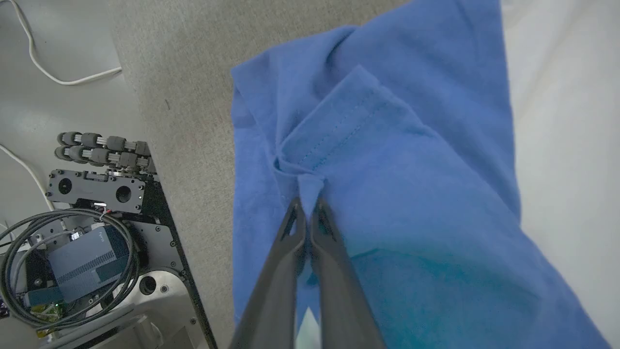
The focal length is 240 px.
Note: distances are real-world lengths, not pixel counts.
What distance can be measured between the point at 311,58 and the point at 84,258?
38.2 centimetres

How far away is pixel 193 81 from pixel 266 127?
0.231 ft

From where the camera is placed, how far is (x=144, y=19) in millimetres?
176

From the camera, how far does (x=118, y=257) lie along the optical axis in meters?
0.302

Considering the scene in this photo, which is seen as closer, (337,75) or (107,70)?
(337,75)

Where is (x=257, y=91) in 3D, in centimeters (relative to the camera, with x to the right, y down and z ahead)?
(-3.1, -5.1, 14.6)

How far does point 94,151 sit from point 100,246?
123 mm

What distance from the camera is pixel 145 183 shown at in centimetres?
31.8

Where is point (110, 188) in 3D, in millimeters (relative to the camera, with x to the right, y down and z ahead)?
(-265, 19, 314)

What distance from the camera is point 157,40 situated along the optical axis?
174 mm

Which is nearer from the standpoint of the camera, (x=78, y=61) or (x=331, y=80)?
(x=331, y=80)

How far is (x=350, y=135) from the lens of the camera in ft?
0.403

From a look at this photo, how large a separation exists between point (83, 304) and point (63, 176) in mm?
177

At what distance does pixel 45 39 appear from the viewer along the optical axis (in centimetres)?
47.4

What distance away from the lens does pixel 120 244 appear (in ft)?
1.023

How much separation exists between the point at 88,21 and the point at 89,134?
35.3cm

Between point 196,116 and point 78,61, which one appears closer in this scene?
point 196,116

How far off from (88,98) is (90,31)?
14.2cm

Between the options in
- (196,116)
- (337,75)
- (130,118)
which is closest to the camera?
(337,75)

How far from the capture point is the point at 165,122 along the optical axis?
174 mm

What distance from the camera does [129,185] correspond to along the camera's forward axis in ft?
1.030

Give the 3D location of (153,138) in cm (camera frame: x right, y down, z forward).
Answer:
(-11.8, -2.7, 18.0)

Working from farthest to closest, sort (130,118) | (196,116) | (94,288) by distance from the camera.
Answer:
(130,118)
(94,288)
(196,116)
